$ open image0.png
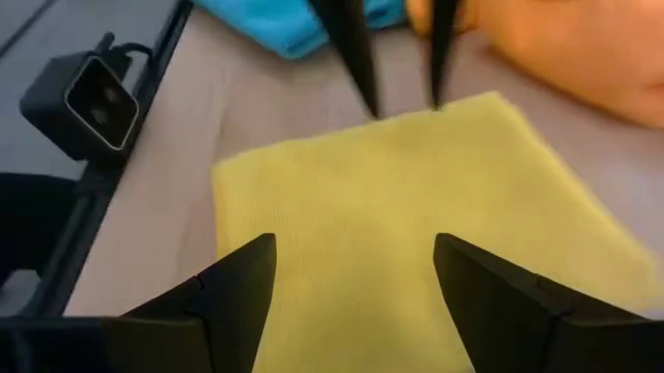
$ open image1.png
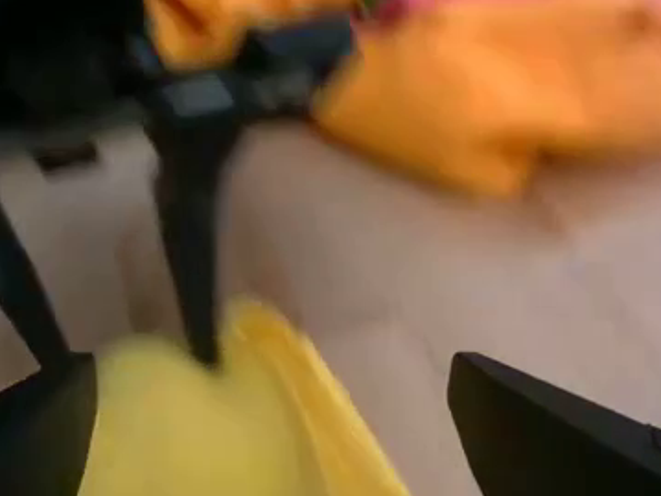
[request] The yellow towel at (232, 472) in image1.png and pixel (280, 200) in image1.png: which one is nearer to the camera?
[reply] The yellow towel at (232, 472) in image1.png.
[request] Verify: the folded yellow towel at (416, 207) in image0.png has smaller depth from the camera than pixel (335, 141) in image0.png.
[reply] Yep.
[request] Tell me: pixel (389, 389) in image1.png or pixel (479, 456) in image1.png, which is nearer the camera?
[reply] Pixel (479, 456) in image1.png.
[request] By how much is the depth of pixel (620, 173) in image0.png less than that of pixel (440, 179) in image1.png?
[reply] 0.096 metres.
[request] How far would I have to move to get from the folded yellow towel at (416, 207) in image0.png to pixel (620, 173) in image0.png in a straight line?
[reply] Approximately 0.115 metres.
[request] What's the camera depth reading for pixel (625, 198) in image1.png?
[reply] Approximately 0.296 metres.
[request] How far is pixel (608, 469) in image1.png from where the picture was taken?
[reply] Approximately 0.076 metres.
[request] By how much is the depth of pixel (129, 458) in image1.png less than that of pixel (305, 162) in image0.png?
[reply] 0.024 metres.
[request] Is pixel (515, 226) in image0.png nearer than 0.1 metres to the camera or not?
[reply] Nope.
